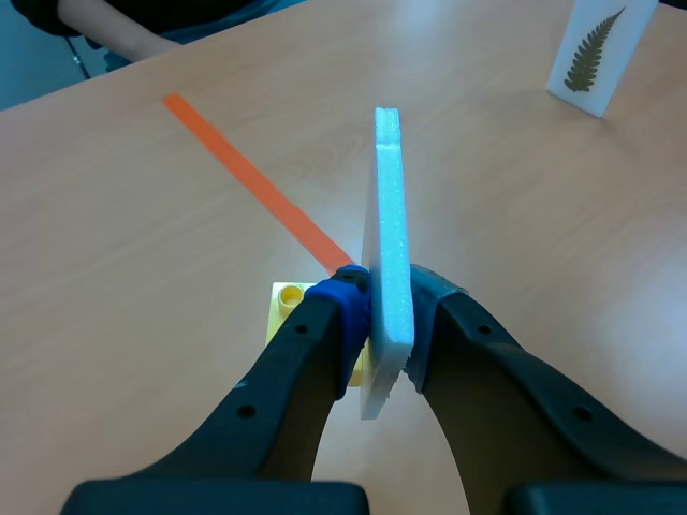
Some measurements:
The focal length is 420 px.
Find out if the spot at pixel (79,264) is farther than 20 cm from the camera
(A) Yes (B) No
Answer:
A
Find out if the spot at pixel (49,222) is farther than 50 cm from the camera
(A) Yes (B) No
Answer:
B
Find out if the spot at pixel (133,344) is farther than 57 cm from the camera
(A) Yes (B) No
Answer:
B
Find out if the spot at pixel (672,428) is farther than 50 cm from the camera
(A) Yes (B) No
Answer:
B
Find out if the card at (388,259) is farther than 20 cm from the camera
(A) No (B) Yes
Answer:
A
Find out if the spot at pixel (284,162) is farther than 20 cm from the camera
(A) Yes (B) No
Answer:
A
